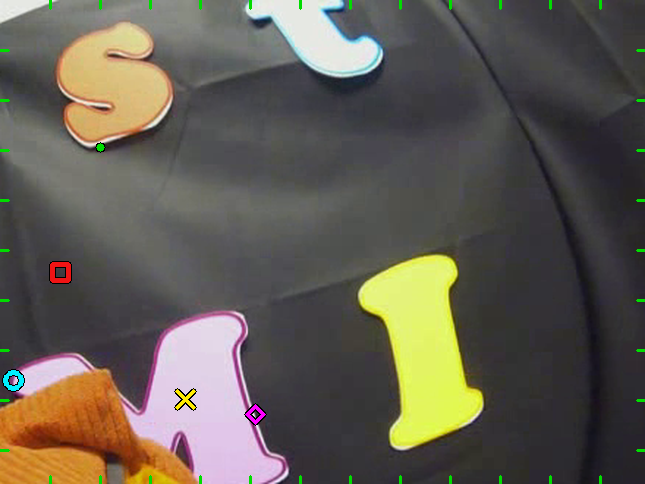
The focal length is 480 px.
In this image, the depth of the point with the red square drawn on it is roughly 58 cm.
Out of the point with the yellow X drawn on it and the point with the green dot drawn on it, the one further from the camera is the point with the green dot drawn on it.
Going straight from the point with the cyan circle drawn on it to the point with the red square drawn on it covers 19 cm.
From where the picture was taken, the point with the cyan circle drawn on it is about 52 cm away.
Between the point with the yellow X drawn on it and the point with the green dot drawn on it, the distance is 45 cm.
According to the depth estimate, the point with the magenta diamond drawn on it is 57 cm from the camera.
